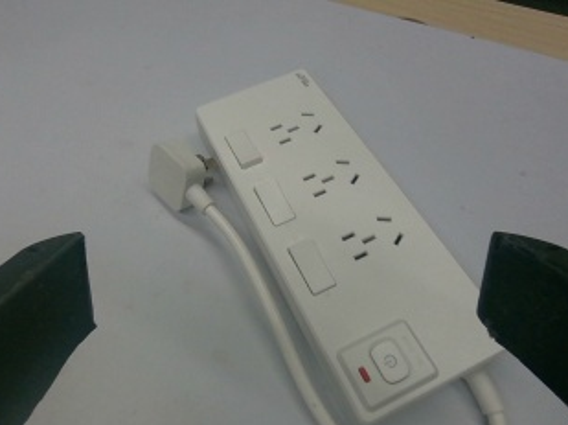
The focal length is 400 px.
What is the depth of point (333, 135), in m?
0.252
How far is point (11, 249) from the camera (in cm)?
25.5
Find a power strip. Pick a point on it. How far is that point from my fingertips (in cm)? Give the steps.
Where the fingertips would meet: pixel (277, 243), depth ≈ 11.2 cm
Power strip: pixel (379, 291), depth ≈ 20.2 cm
Ahead = object depth − fingertip depth = 20.2 − 11.2 = 9.0 cm
Right of the fingertips ≈ 5.9 cm
Down from the fingertips ≈ 3.0 cm
Distance = √(ahead² + right² + down²) = √(9.0² + 5.9² + 3.0²) = 11.2 cm
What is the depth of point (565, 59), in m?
0.314
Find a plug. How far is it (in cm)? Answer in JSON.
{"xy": [179, 168], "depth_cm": 23.5}
